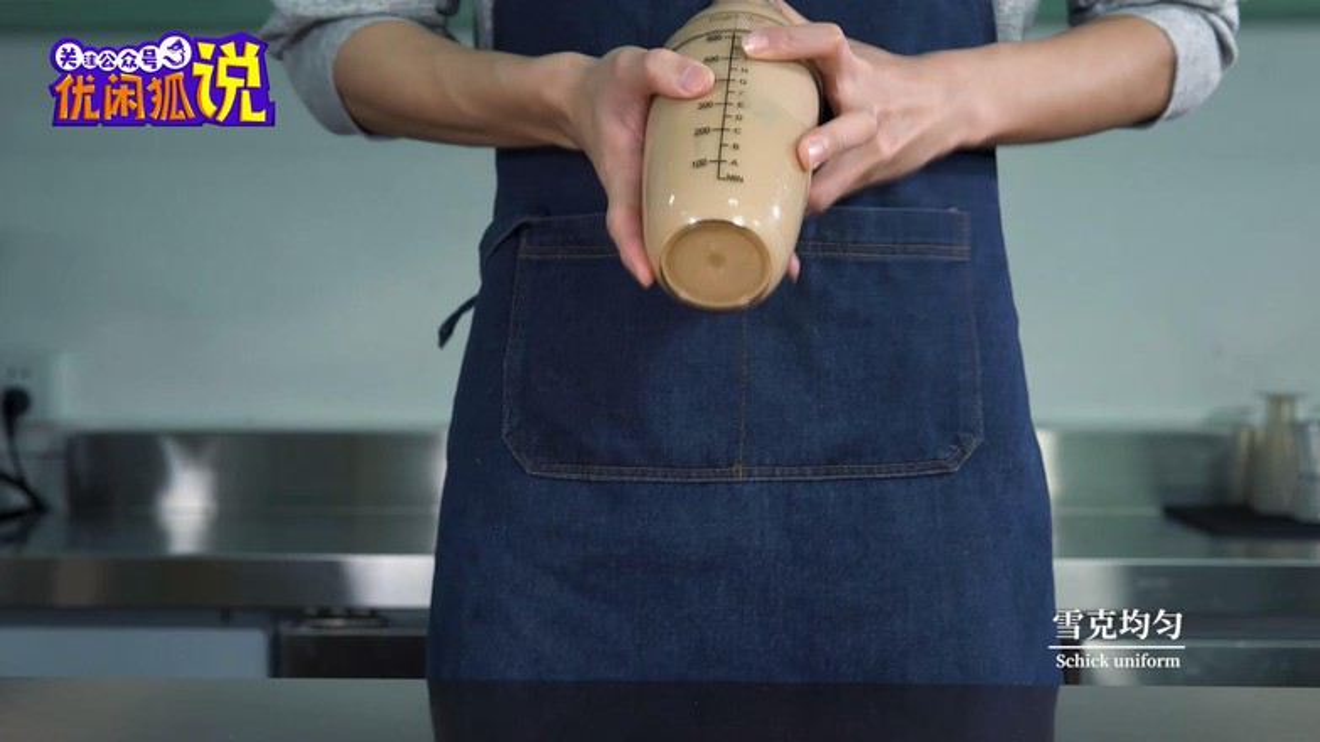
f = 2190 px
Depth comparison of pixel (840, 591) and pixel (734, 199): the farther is pixel (840, 591).
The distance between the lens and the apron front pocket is four feet.
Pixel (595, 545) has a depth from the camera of four feet.
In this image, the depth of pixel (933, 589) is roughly four feet.
